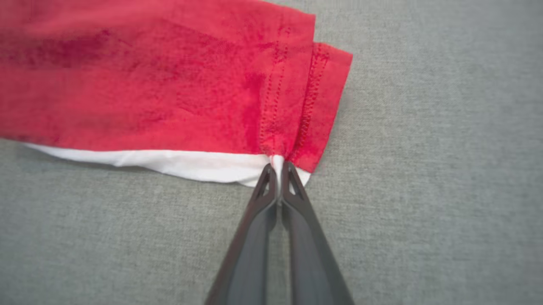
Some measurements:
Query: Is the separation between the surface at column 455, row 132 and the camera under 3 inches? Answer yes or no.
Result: No
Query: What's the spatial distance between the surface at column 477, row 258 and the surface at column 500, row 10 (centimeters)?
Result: About 21 centimeters
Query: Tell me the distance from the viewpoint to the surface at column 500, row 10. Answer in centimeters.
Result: About 16 centimeters
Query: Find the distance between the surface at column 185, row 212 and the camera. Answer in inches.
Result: About 4 inches
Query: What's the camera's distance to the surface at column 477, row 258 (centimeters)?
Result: About 8 centimeters
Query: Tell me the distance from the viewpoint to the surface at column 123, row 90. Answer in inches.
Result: About 4 inches
